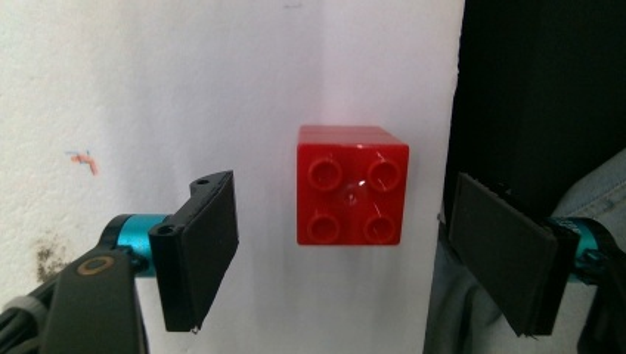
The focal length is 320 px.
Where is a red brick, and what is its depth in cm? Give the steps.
Pixel: (352, 185)
Opposite edges: (297, 185), (405, 185)
Size in pixels = 405 − 297 = 108 px
True size ≈ 3.0 cm
Distance from the camera = focal length × true size ÷ size in pixels = 320 × 3.0 ÷ 108 = 8.9 cm
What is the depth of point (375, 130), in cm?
11.4
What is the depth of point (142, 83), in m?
0.12
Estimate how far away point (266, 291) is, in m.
0.14
